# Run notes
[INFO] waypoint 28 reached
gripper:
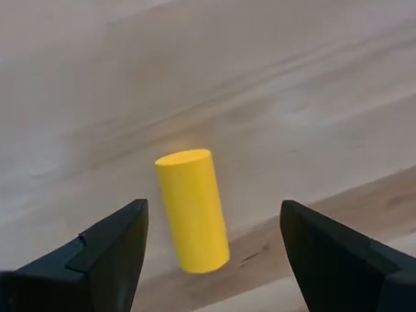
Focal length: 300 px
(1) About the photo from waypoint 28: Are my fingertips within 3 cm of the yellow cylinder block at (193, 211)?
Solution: No
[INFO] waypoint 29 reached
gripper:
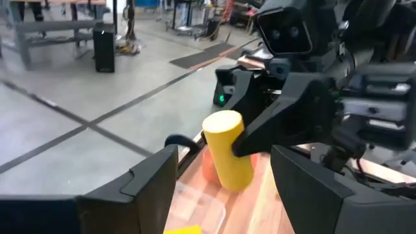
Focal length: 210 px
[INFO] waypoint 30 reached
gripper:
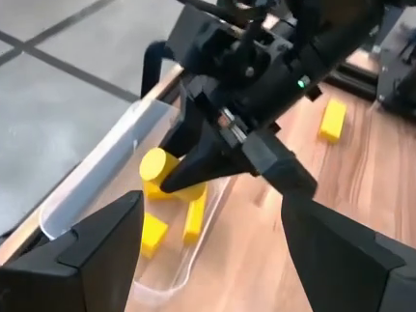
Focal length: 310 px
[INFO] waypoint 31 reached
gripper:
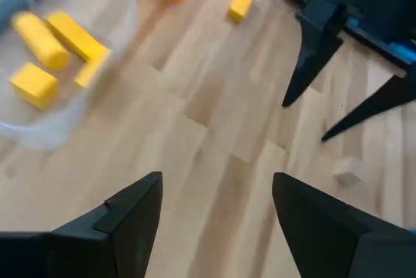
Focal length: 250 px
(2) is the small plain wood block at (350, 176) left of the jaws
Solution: No
